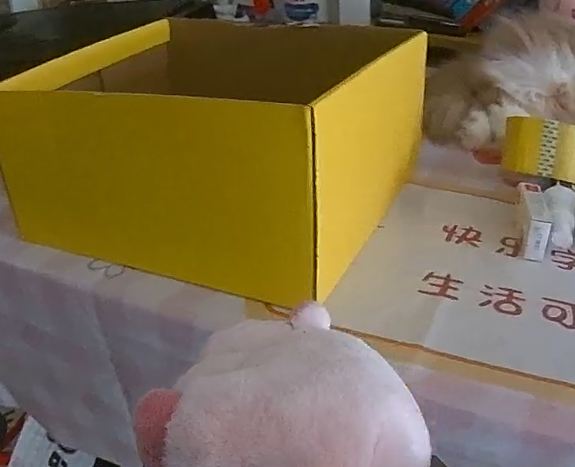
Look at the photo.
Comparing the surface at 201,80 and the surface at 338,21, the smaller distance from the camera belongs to the surface at 201,80.
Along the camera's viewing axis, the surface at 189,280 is 0.341 metres out.
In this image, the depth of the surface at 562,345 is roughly 0.288 metres.
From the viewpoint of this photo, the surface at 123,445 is 0.430 metres away.
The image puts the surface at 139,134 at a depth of 0.302 metres.
